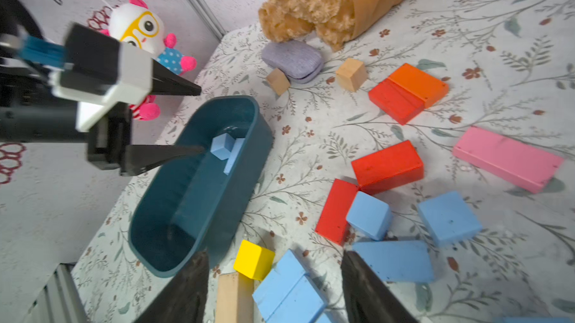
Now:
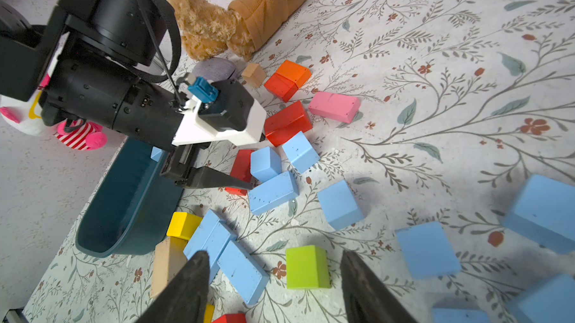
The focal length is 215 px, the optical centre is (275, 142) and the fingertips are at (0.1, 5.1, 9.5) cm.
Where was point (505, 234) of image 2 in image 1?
out of view
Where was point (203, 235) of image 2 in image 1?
[279, 284]
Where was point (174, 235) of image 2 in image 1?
[245, 274]
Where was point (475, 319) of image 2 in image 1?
out of view
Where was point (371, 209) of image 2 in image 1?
out of view
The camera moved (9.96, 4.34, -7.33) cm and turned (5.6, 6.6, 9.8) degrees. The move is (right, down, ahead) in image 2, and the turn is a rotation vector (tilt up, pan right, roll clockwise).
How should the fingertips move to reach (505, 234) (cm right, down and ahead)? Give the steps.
Same point in image 1: out of view, so can't triangulate
Depth by eye: about 15.5 cm
Right of the camera: about 16.7 cm
Down from the camera: about 6.3 cm
Offset = (right, down, depth) - fingertips = (16.7, 6.3, 15.5) - (0.1, 5.1, 9.5) = (16.6, 1.2, 6.0) cm
Between the fingers? no
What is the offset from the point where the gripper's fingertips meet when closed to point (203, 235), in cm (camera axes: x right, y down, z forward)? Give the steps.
Same point in image 1: (279, 284)
Lens distortion: small
Without the rotation = (279, 284) rotated by (-5.6, -6.6, -9.8) degrees = (281, 315)
Shift in y = 315 - 235 = 80 px
Pixels from centre = 315 - 142 = 173 px
Depth = (focal length * move down - pixels from centre * move ahead) / shift = (215 * 4.34 - 173 * (-7.33)) / 80 = (933.1 - (-1268.09)) / 80 = 2201.19 / 80 = 27.5 cm
Right of the camera: about -9.2 cm
Down from the camera: about 11.1 cm
Offset = (right, down, depth) - fingertips = (-9.2, 11.1, 27.5) - (0.1, 5.1, 9.5) = (-9.3, 6.0, 18.0) cm
Between the fingers? no
